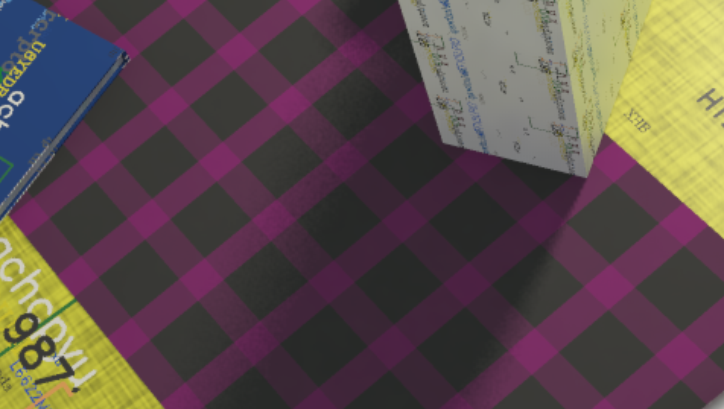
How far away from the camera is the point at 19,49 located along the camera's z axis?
811mm

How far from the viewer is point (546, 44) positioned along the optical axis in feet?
2.106

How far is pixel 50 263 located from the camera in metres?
0.764

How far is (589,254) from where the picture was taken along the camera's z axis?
715 millimetres

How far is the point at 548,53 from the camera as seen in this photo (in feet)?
2.125

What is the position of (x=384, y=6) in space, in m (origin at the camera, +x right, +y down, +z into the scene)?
(0.010, -0.092, 0.792)

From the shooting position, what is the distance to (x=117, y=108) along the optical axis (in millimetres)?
795

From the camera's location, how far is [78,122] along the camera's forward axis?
0.795 meters

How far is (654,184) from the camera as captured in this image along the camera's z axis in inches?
28.50

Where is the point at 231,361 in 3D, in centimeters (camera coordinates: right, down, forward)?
(-5.6, 6.7, 72.4)

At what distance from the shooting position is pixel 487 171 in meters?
0.742
